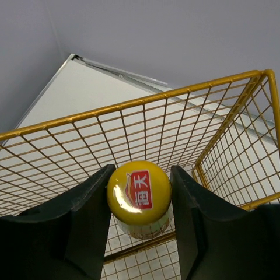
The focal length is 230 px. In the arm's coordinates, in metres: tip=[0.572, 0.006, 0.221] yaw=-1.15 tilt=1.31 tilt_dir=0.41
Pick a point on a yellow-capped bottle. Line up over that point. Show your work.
Yellow-capped bottle: at (139, 191)
Spot straight below the gripper: (143, 169)
Gap right in the picture ~ -0.002 m
Gap up in the picture ~ -0.020 m
Picture right, in the arm's axes = (cos(yaw), sin(yaw)) = (cos(-1.15), sin(-1.15)) = (0.408, -0.913)
Picture up, in the arm's axes = (-sin(yaw), cos(yaw)) = (0.913, 0.408)
Move = gap right * picture right + gap up * picture up = -0.002 * (0.408, -0.913) + (-0.020) * (0.913, 0.408) = (-0.019, -0.006) m
Goal = tip + move = (0.572, 0.006) + (-0.019, -0.006) = (0.553, 0.000) m
Distance to move = sqrt((-0.019)**2 + (-0.006)**2) = 0.01992 m
Already lined up (within 0.02 m)? 0.01992 < 0.02, so yes
